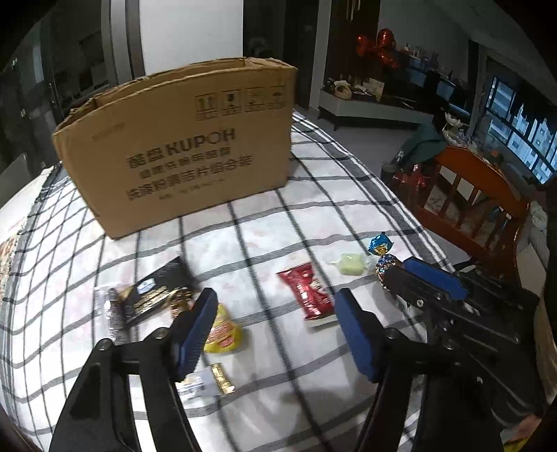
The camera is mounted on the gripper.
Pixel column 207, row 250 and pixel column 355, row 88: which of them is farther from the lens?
pixel column 355, row 88
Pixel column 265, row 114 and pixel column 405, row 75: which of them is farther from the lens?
pixel column 405, row 75
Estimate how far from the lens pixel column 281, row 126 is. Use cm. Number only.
19.5
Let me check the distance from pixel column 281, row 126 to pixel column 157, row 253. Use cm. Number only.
18.3
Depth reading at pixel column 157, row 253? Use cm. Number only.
20.1
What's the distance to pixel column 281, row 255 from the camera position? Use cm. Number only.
20.6
